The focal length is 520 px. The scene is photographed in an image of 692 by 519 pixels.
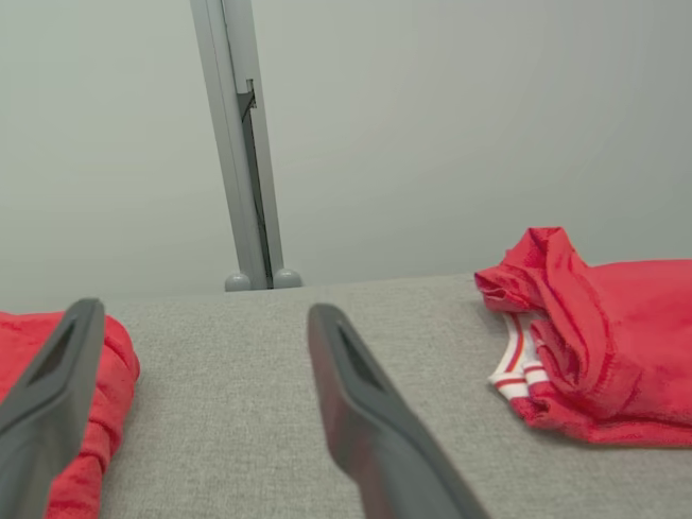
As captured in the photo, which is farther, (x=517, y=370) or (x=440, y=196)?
(x=440, y=196)

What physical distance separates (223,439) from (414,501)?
8.86 inches

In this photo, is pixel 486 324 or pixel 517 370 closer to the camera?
pixel 517 370

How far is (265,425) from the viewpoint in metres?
0.282

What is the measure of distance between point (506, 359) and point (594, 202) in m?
0.477

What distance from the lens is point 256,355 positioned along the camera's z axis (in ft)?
1.141

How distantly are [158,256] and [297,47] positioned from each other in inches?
13.44

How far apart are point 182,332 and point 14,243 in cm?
51.2

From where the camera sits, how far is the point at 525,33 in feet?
2.133

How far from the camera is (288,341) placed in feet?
1.194

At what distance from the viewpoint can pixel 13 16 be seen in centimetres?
58.7

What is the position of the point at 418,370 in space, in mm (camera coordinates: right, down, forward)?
(42, 67, 329)

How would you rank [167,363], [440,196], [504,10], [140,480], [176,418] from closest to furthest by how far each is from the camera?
1. [140,480]
2. [176,418]
3. [167,363]
4. [504,10]
5. [440,196]

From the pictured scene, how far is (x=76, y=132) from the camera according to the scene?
0.652 meters

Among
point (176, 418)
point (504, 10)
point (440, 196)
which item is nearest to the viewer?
point (176, 418)

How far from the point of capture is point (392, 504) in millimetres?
71

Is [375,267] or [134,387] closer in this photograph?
[134,387]

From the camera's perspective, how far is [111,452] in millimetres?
250

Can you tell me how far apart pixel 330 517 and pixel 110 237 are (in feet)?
2.011

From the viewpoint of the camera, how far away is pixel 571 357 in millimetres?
280

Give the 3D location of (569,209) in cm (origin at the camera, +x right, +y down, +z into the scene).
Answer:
(27.2, -6.1, 74.2)

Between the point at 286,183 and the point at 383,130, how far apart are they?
13.7 centimetres

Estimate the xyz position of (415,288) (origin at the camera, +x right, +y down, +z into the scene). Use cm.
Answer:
(5.4, 2.3, 45.0)
